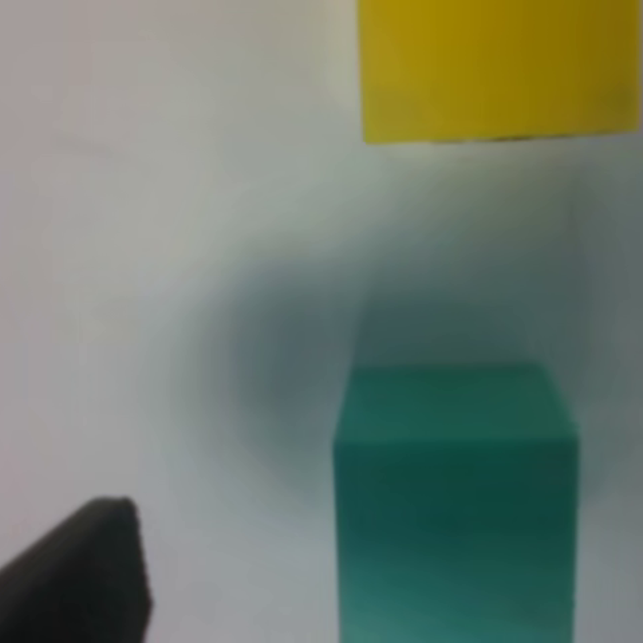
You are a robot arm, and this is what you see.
The distance from the fingertips to the yellow cube @ (456, 70) is 0.066 m.
From the hand camera's perspective, the teal-green cube @ (456, 458) is offset from the gripper centerline by 0.003 m up.
Along the gripper's pointing direction, the teal-green cube @ (456, 458) lies ahead of the fingertips by 0.013 m.
The off-center distance of the teal-green cube @ (456, 458) from the gripper centerline is 0.007 m right.
